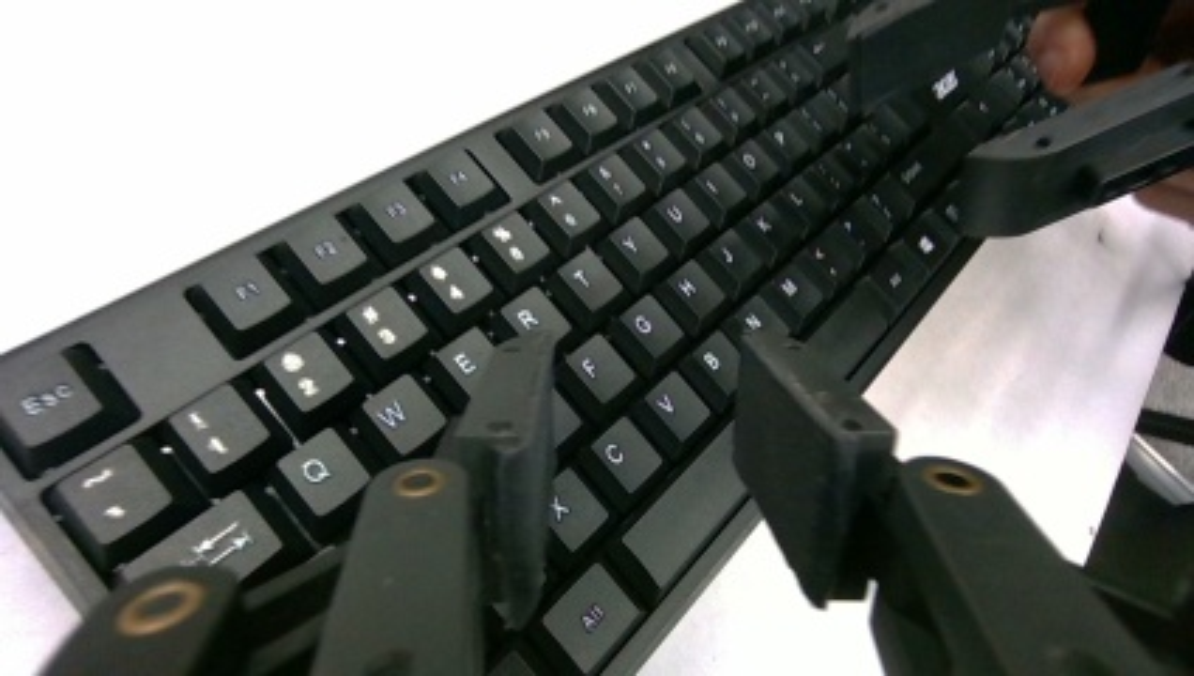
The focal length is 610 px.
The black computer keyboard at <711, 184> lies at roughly 18 centimetres from the camera.
